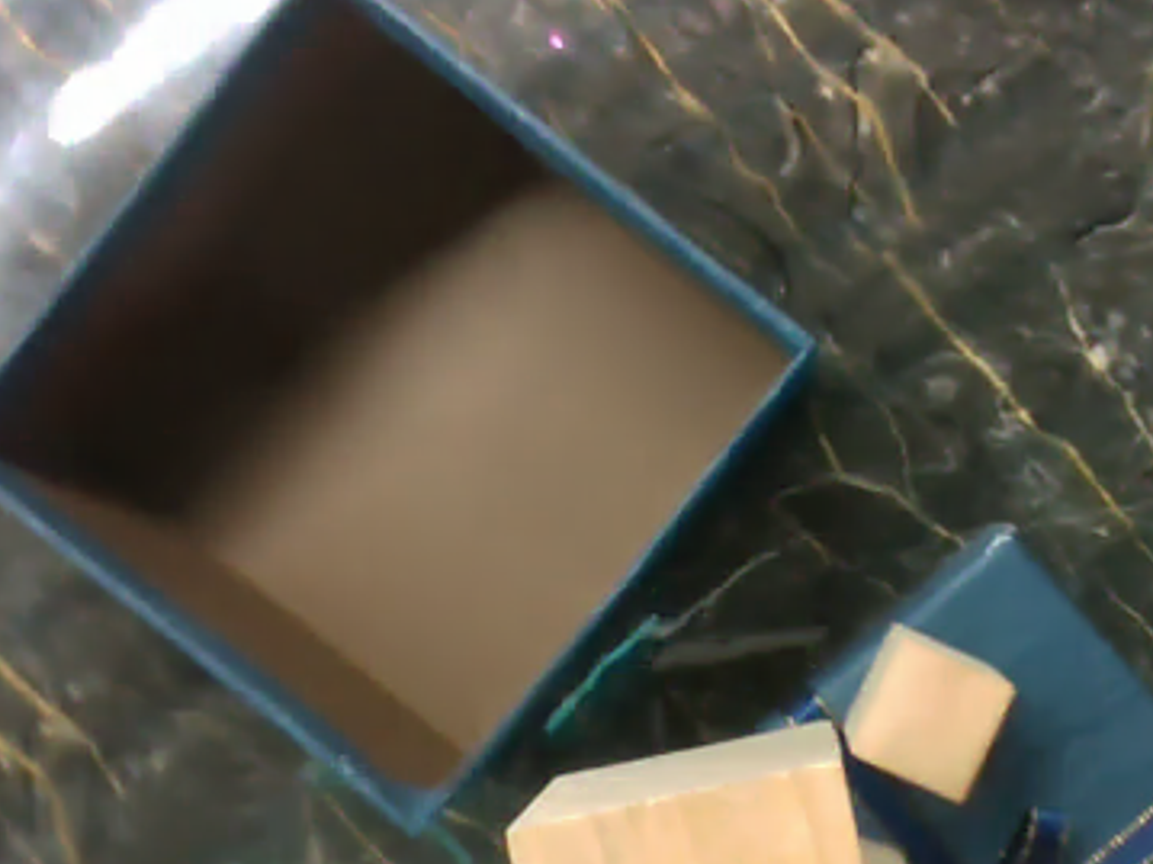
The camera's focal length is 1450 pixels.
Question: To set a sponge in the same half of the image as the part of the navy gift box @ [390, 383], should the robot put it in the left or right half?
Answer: left

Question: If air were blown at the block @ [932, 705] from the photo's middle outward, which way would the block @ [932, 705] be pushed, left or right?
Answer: right

